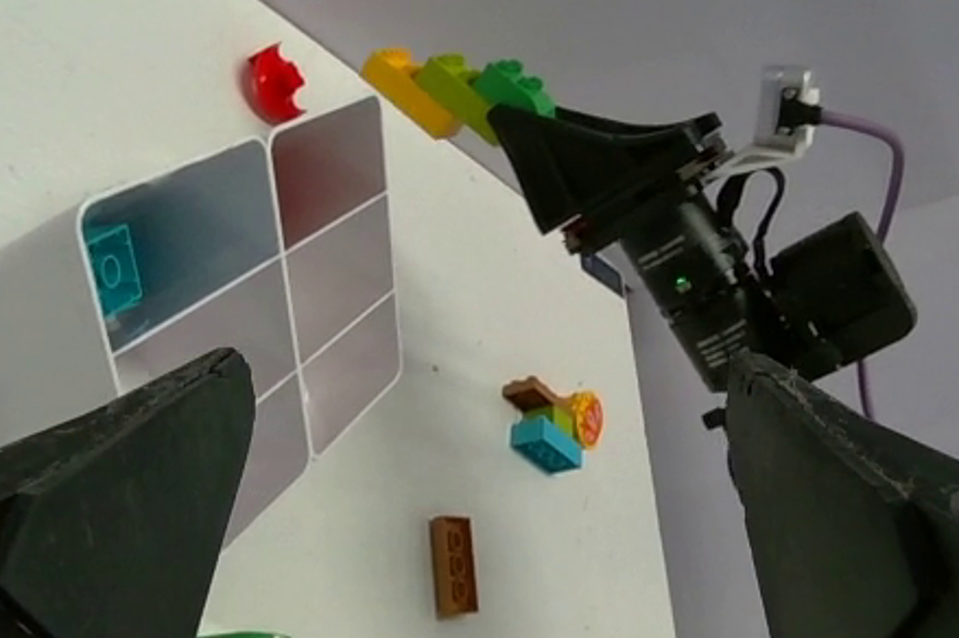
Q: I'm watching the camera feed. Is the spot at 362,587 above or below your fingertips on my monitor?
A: The spot at 362,587 appears below the fingertips in the image.
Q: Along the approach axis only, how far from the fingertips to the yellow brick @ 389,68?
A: 32.8 cm more.
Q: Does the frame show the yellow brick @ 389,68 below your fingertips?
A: No.
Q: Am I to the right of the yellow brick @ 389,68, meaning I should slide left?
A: yes
